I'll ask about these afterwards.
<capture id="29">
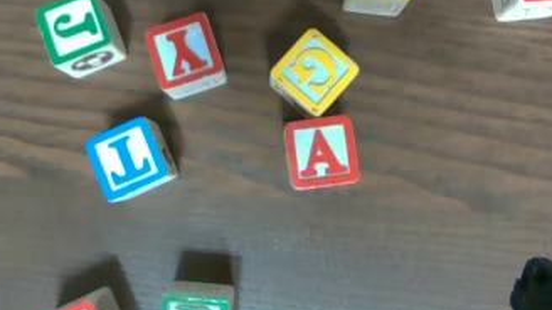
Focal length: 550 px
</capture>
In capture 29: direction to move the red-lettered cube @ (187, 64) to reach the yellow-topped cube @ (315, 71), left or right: right
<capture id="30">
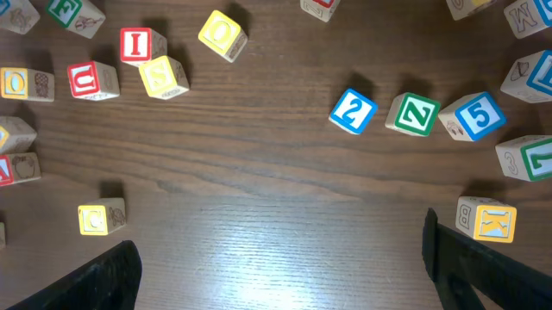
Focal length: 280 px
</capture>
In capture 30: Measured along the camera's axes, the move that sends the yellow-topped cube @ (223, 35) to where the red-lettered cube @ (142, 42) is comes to 75 mm left, 2 mm down and 8 mm forward.
